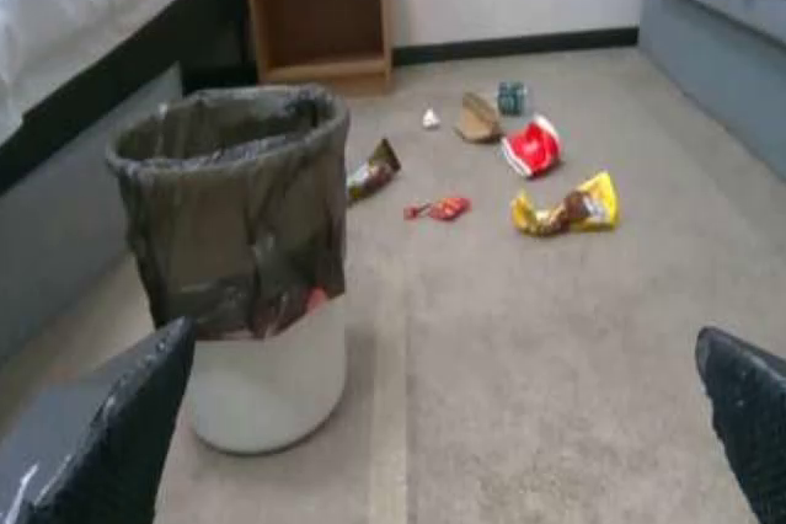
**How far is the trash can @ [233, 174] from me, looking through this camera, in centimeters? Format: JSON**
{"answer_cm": 52.8}

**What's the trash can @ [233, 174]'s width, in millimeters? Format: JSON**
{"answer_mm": 201}

